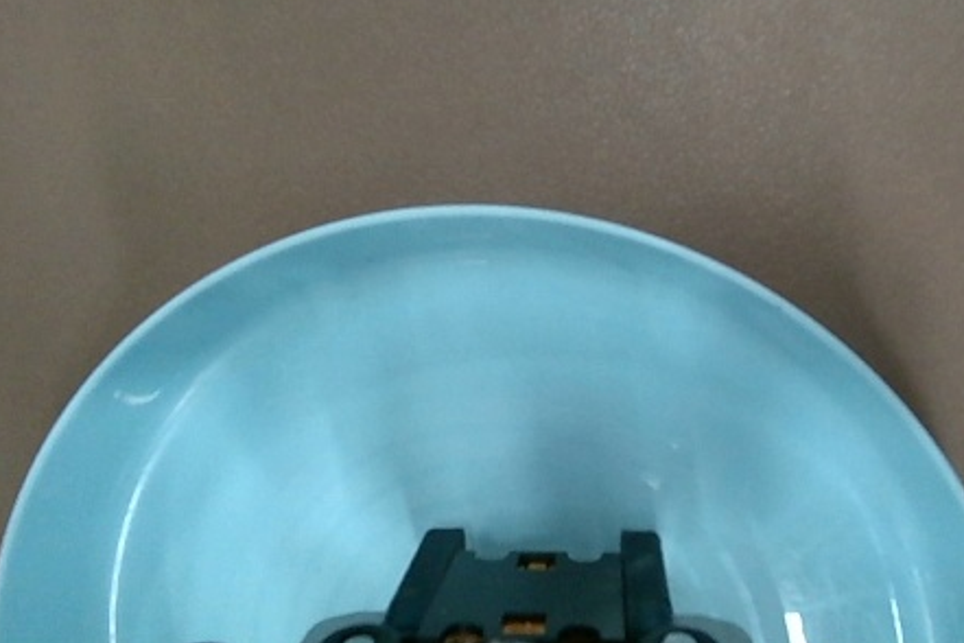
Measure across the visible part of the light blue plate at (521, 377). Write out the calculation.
True span ≈ 16.2 cm
Edge pixels: (30, 472), (963, 492)
Apparent span = sqrt((963 - 30)^2 + (492 - 472)^2) = 933 px
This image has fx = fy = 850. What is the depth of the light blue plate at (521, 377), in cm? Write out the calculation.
Depth = focal length * true span / apparent span = 850 * 16.2 / 933 = 14.8 cm
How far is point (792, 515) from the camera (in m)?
0.152
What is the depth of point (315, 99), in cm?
15.9
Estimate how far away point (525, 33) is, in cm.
15.4
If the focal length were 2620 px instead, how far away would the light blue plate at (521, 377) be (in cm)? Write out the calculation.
Depth = focal length * true span / apparent span = 2620 * 16.2 / 933 = 45.5 cm
